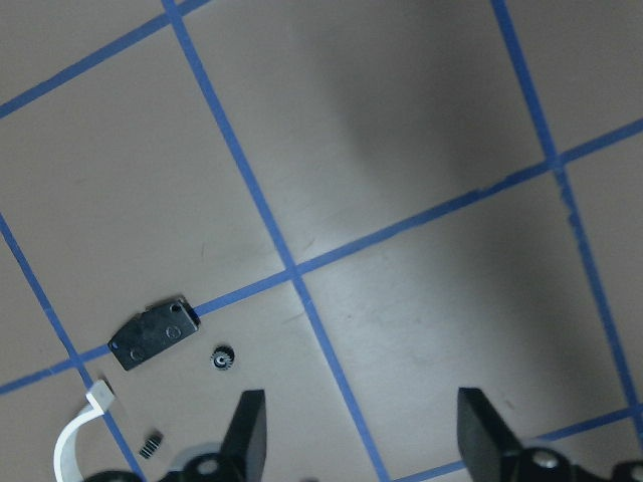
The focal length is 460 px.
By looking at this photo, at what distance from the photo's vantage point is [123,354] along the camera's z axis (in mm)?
485

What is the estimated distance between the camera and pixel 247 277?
1.537ft

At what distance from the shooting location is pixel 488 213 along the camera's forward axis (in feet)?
1.412

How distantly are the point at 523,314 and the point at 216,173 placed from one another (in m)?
0.326

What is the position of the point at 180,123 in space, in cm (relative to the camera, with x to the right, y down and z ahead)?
(-14.1, -11.4, 45.0)

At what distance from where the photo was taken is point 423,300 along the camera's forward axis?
17.79 inches

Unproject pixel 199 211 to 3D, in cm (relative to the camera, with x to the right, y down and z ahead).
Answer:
(-12.6, -2.9, 46.3)

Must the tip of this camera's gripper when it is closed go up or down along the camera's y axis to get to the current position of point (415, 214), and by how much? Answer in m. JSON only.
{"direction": "up", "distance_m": 0.083}

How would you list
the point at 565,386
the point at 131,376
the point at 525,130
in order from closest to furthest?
the point at 525,130, the point at 565,386, the point at 131,376

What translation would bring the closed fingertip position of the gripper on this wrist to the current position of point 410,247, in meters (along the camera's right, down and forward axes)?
(0.069, -0.051, 0.284)

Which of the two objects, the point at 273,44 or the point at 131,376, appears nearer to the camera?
the point at 273,44

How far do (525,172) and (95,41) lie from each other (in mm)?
413

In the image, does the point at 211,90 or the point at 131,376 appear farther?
the point at 131,376

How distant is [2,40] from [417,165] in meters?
0.412

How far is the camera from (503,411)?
1.510 ft

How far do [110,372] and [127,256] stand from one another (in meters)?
0.130

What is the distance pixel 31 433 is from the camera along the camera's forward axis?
51.8cm

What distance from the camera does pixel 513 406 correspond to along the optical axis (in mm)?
458

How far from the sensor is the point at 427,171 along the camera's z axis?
43.1 centimetres

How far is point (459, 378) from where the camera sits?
18.13 inches

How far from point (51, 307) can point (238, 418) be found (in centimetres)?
44.7

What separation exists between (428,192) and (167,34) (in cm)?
28.6

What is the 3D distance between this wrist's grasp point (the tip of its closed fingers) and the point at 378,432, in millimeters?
351

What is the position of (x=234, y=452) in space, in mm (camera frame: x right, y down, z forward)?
(-23, 53, 116)

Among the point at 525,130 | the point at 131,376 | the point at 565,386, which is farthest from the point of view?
the point at 131,376

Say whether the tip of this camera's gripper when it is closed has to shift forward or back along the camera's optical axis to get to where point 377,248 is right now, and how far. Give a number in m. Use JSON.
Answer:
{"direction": "forward", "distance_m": 0.288}
